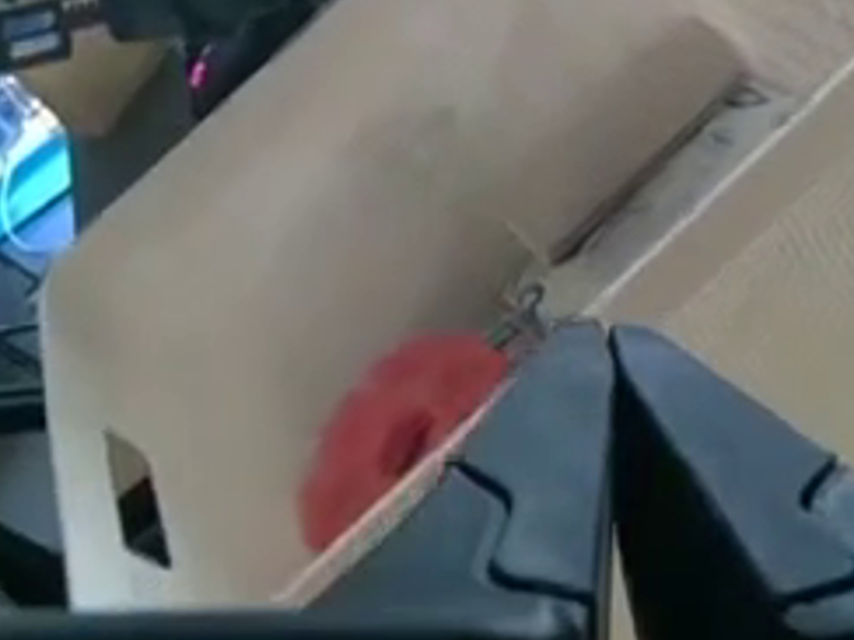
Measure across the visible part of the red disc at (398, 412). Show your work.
True size ≈ 11.7 cm
Edges: (299, 506), (480, 336)
Size in the image = √((480 − 299)² + (506 − 336)²) = 248 px
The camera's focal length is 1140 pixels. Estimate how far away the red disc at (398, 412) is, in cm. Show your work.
Depth = focal length × true size / size in the image = 1140 × 11.7 / 248 = 53.8 cm
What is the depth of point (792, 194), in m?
0.339
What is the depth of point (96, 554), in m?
0.397
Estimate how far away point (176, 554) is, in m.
0.434
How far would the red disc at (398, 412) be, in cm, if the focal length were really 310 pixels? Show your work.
Depth = focal length × true size / size in the image = 310 × 11.7 / 248 = 14.6 cm
